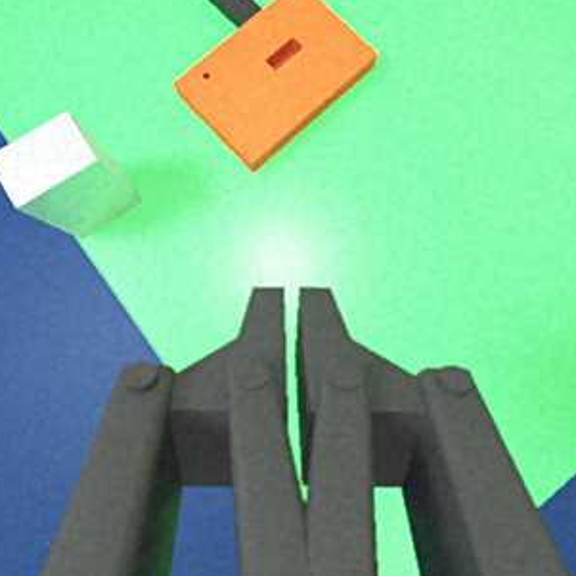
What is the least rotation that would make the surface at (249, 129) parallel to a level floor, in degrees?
0

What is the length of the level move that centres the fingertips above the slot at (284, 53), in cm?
19

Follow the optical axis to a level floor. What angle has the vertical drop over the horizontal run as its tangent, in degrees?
84

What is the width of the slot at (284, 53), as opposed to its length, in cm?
1

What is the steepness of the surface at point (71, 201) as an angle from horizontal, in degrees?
90

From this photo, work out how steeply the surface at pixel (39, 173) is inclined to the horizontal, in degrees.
0

